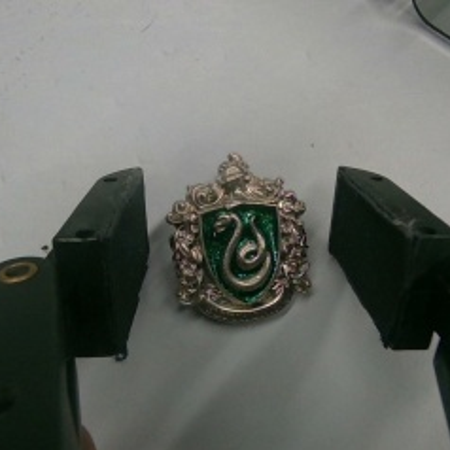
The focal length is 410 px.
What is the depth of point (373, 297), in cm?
8.2
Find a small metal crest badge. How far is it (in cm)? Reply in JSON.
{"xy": [241, 244], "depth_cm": 9.7}
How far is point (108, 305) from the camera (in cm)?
7.1
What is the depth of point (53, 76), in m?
0.127
